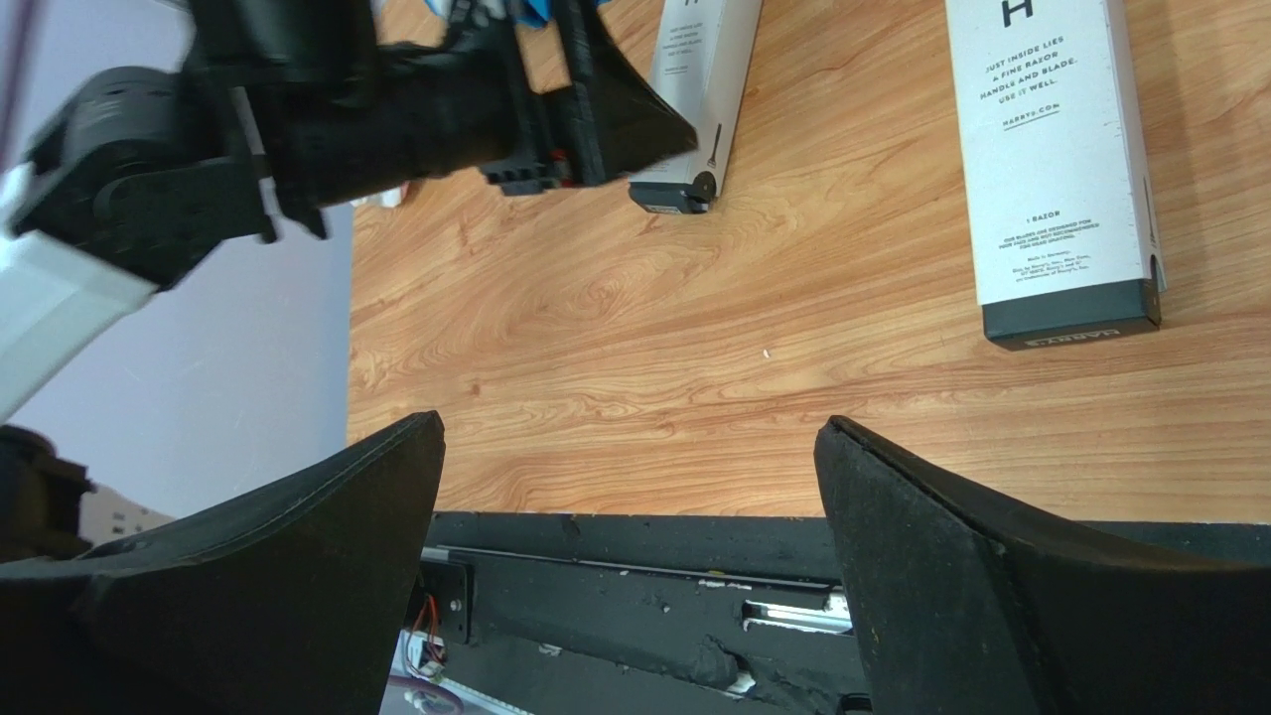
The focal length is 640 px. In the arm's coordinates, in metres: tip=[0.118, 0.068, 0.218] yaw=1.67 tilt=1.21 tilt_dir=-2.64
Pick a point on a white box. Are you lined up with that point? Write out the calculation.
White box: at (1065, 244)
Spot straight below the gripper: (962, 440)
Error right in the picture ≈ 0.056 m
Error up in the picture ≈ 0.073 m
Picture right, in the arm's axes = (cos(yaw), sin(yaw)) = (cos(1.67), sin(1.67)) = (-0.099, 0.995)
Picture up, in the arm's axes = (-sin(yaw), cos(yaw)) = (-0.995, -0.099)
Move = error right × picture right + error up × picture up = 0.056 × (-0.099, 0.995) + 0.073 × (-0.995, -0.099) = (-0.078, 0.048) m
New position = tip + move = (0.118, 0.068) + (-0.078, 0.048) = (0.040, 0.116) m
Length of the move = √((-0.078)² + 0.048²) = 0.092 m
Lined up (within 0.02 m)? 0.092 ≥ 0.02, so no
